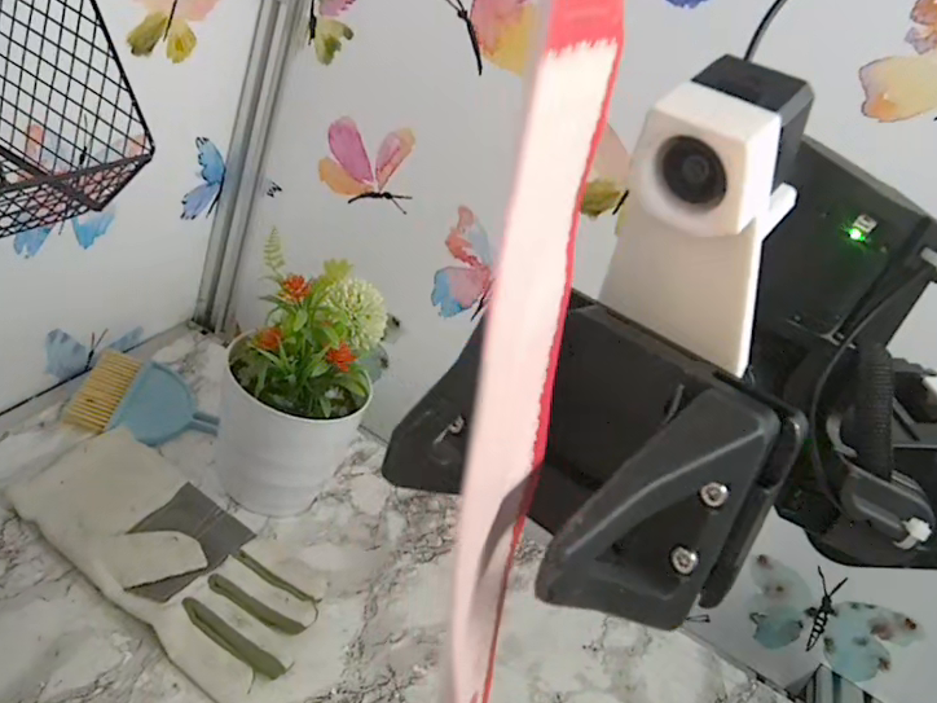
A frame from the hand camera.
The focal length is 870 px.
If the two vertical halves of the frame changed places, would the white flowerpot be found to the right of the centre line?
Yes

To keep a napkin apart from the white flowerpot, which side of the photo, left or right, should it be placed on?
Right

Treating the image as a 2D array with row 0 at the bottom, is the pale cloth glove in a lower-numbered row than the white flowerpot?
Yes

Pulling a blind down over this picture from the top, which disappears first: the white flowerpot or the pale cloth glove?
The white flowerpot

